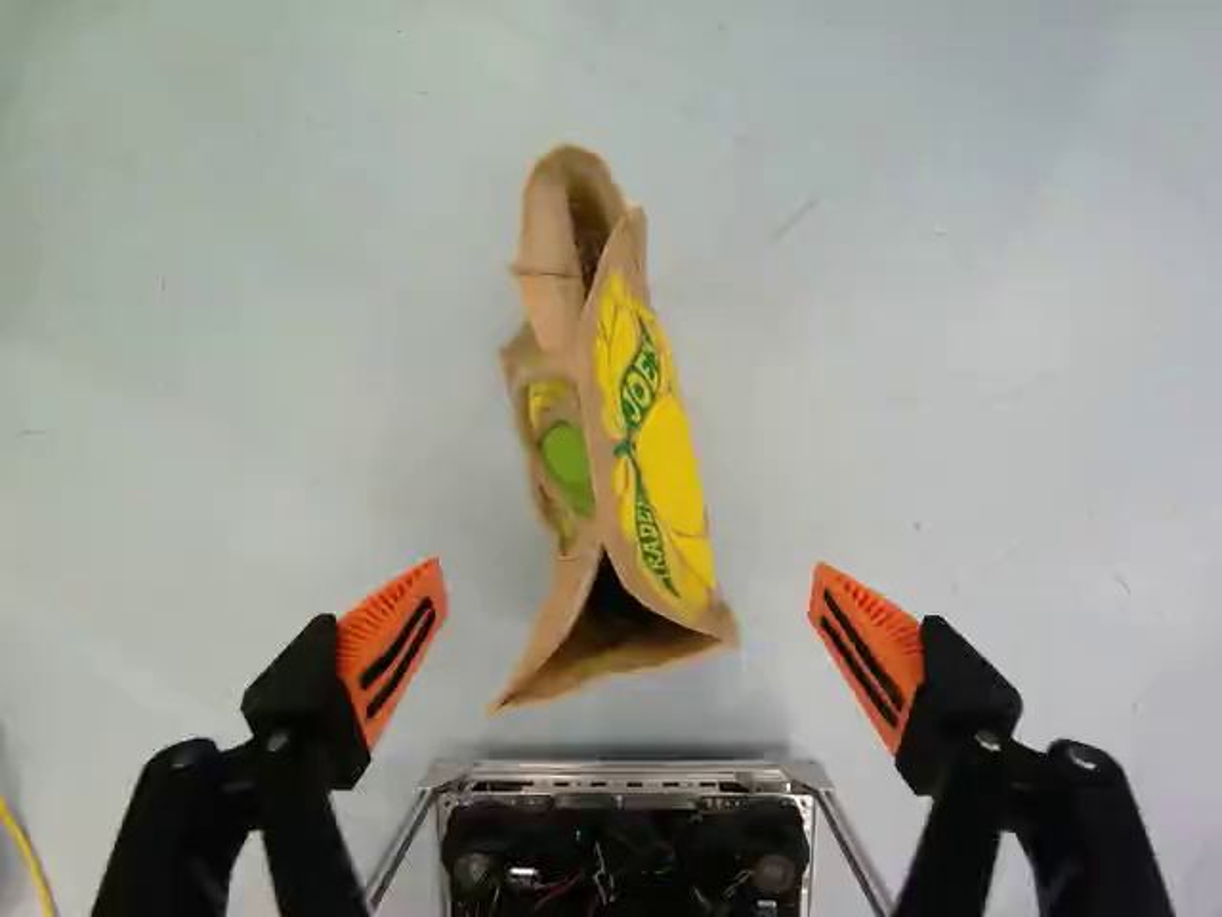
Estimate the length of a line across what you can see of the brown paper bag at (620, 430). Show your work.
Physical size ≈ 37.8 cm
Edges: (616, 671), (624, 201)
Size in pixels = √((624 - 616)² + (671 - 201)²) = 470 px
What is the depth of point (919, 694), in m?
0.116
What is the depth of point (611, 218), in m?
0.377
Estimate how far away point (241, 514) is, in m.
0.667
